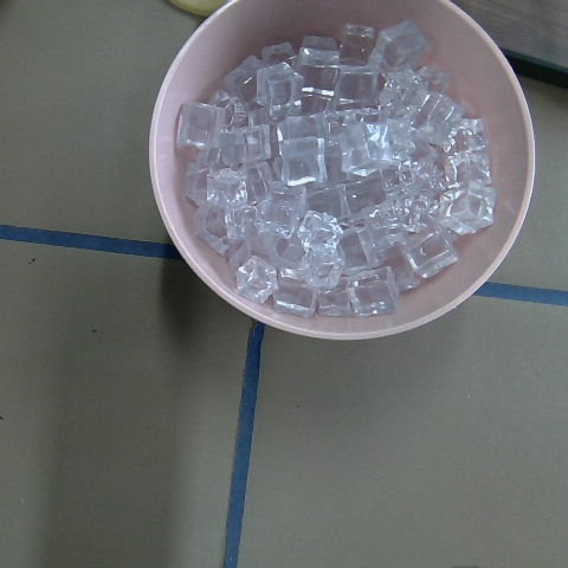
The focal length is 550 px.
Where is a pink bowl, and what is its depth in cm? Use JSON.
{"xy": [244, 26], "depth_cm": 31.1}
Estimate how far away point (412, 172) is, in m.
0.319
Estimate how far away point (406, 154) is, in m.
0.317
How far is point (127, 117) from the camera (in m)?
0.387
